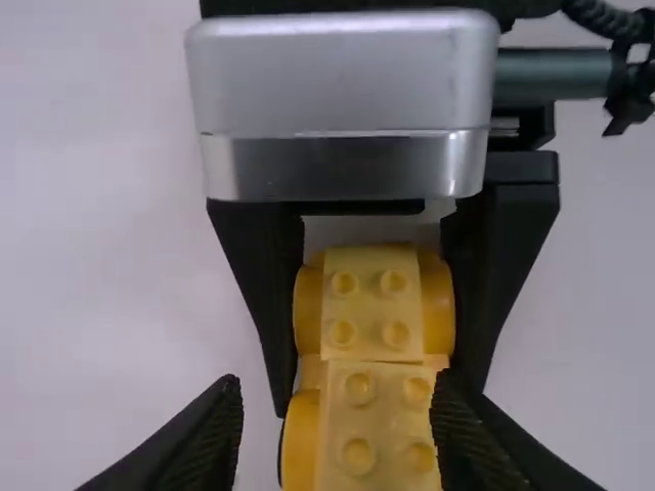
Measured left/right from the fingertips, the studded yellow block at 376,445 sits 1 cm to the right.
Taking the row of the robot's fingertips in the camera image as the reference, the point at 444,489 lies below it.
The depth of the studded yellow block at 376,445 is 11 cm.
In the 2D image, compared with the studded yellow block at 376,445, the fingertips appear higher.
